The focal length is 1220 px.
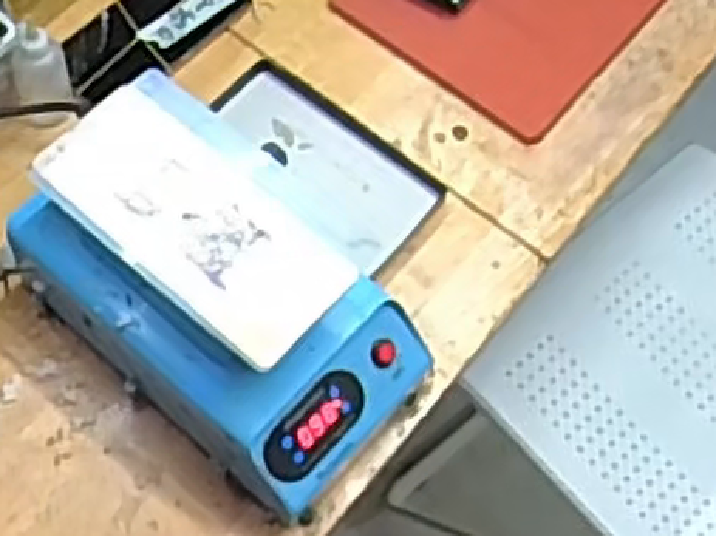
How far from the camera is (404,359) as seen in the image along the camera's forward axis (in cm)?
74.9

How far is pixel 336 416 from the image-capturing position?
72.1 centimetres

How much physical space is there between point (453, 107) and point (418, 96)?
0.027 meters

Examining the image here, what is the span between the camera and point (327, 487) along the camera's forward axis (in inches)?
29.27

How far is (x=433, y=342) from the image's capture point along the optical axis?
31.57 inches

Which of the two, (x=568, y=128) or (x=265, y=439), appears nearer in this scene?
(x=265, y=439)

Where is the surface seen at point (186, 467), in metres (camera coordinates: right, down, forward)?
(-0.107, 0.122, 0.760)

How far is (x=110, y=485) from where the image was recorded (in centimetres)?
75.0

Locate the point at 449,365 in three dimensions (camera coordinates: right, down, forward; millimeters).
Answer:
(58, 62, 798)

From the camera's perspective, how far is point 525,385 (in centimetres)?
108.1

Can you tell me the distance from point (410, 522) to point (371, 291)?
73.5cm

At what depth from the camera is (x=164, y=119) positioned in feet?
2.337

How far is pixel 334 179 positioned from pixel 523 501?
2.223ft

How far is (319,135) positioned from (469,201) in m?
0.116

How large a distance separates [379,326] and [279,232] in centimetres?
9.3

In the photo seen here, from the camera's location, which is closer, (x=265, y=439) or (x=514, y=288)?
(x=265, y=439)

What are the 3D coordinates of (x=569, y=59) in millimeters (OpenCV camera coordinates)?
(155, -153, 889)

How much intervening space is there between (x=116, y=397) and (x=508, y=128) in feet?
1.089

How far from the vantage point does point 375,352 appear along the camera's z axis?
0.734 m

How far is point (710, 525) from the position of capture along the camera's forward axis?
3.461 ft
